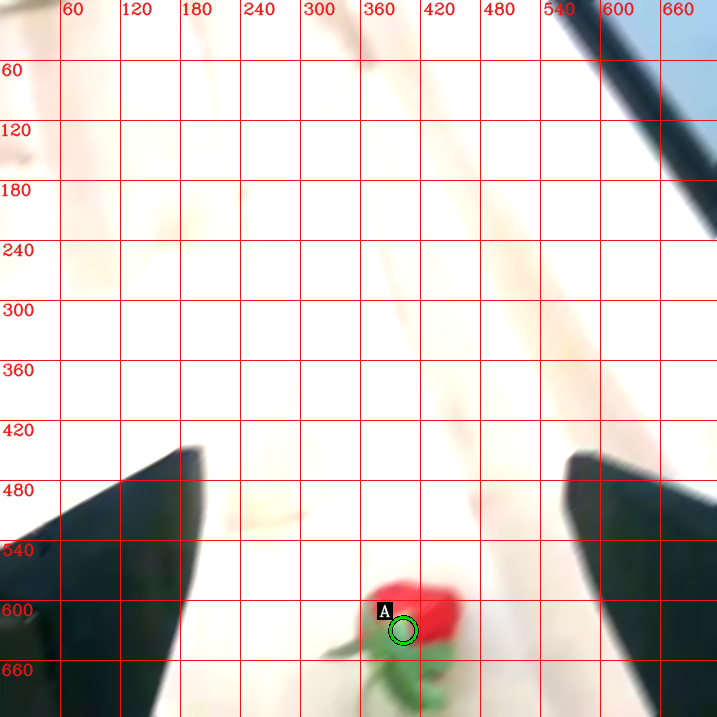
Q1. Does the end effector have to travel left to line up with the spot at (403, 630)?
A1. Nope.

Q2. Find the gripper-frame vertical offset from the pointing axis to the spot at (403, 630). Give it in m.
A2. Relative to where the jaws point in the wrist view, the spot at (403, 630) is 0.089 m down.

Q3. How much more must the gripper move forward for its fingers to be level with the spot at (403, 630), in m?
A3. Looking down the gripper's axis, the fingertips are behind the spot at (403, 630) by 0.061 m.

